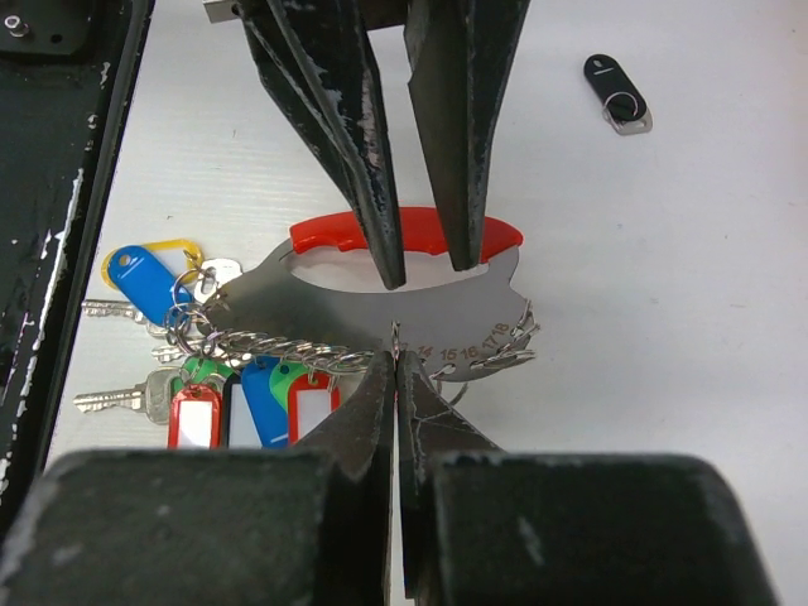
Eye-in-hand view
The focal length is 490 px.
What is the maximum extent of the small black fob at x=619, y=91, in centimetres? Approx. 5.4 centimetres.
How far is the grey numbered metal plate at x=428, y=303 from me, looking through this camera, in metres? Approx. 0.227 metres.
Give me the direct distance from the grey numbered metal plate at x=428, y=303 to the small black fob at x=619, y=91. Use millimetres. Approx. 171 millimetres.
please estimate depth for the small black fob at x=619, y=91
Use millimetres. Approx. 277 millimetres.
